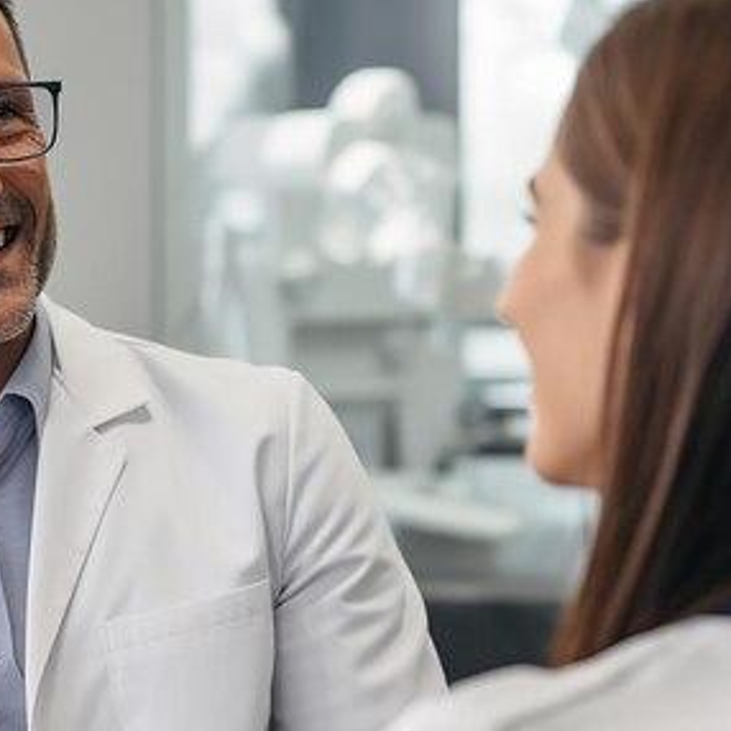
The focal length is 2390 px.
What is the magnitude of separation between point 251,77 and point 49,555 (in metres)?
2.42

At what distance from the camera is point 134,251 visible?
3988 millimetres

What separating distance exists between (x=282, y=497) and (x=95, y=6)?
242cm

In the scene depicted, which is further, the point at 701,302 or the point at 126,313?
the point at 126,313

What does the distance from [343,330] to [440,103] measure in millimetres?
388

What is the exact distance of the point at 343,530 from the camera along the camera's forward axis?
5.40 feet

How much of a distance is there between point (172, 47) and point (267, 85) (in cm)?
19

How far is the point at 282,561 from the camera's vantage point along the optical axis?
163cm

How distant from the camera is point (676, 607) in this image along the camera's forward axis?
849mm

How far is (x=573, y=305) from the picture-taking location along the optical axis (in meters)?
0.90

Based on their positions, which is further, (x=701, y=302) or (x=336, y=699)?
(x=336, y=699)

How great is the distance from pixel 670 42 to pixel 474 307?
281 centimetres

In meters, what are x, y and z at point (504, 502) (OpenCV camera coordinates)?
(0.21, 0.21, 3.61)

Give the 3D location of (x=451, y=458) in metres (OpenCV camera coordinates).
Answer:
(0.13, 0.14, 3.67)

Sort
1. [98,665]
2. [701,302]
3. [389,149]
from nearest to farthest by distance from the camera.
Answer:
[701,302] → [98,665] → [389,149]

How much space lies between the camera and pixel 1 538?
1613 millimetres

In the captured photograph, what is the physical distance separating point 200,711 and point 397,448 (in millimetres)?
2173

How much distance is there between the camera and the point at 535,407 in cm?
95

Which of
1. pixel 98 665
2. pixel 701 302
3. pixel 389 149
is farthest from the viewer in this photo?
pixel 389 149

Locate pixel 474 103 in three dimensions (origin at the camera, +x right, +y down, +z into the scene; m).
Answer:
(0.16, -0.40, 3.66)

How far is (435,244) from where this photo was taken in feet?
12.1

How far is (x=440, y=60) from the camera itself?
369cm

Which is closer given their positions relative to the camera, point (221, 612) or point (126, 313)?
point (221, 612)
